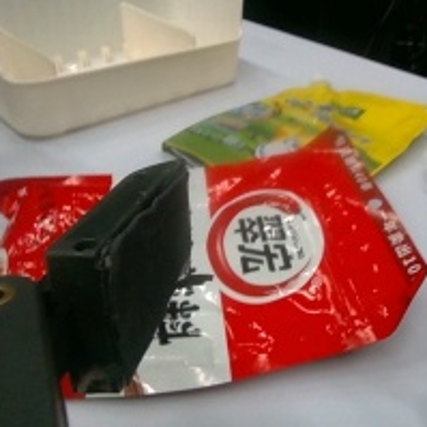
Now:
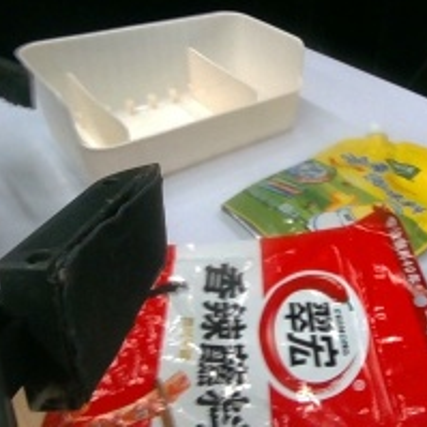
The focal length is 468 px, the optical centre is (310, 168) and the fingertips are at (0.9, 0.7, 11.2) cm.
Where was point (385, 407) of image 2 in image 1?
[345, 297]
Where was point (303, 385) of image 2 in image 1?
[257, 288]
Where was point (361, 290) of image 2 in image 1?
[314, 202]
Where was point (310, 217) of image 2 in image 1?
[256, 147]
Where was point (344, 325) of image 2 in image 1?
[297, 233]
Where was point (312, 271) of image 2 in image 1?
[262, 190]
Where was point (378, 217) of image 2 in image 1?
[328, 137]
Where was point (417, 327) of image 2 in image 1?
[373, 226]
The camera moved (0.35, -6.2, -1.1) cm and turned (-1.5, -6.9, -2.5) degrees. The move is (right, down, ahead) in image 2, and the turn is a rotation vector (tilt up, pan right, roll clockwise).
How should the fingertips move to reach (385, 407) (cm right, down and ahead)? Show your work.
Match in image 1: (345, 297)
Lens distortion: small
Without the rotation = (345, 297) rotated by (1.5, 6.9, 2.5) degrees = (397, 288)
Shift in y = 288 - 407 = -119 px
Pixels from centre = 288 - 168 = 120 px
Depth = (focal length · move down - pixels from centre · move ahead) / shift = (468 · (-6.2) - 120 · (-1.1)) / (-119) = (-2901.6 - (-132)) / (-119) = -2769.6 / (-119) = 23.3 cm
Right of the camera = (x - centre x) · depth / focal length = (385 - 310) · 23.3 / 468 = 3.7 cm
Down from the camera = (y - centre y) · depth / focal length = (407 - 168) · 23.3 / 468 = 11.9 cm
From the fingertips = (right, down, depth) - fingertips = (3.7, 11.9, 23.3) - (0.9, 0.7, 11.2) = (2.8, 11.2, 12.1) cm
Between the fingers? no
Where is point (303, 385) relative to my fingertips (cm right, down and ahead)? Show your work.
Match in image 1: (257, 288)
Lens distortion: small
Without the rotation = (257, 288) rotated by (1.5, 6.9, 2.5) degrees = (309, 273)
Shift in y = 273 - 385 = -112 px
Pixels from centre = 273 - 168 = 105 px
Depth = (focal length · move down - pixels from centre · move ahead) / shift = (468 · (-6.2) - 105 · (-1.1)) / (-112) = (-2901.6 - (-115.5)) / (-112) = -2786.1 / (-112) = 24.9 cm
Right of the camera = (x - centre x) · depth / focal length = (303 - 310) · 24.9 / 468 = -0.4 cm
Down from the camera = (y - centre y) · depth / focal length = (385 - 168) · 24.9 / 468 = 11.5 cm
From the fingertips = (right, down, depth) - fingertips = (-0.4, 11.5, 24.9) - (0.9, 0.7, 11.2) = (-1.3, 10.8, 13.7) cm
Between the fingers? no
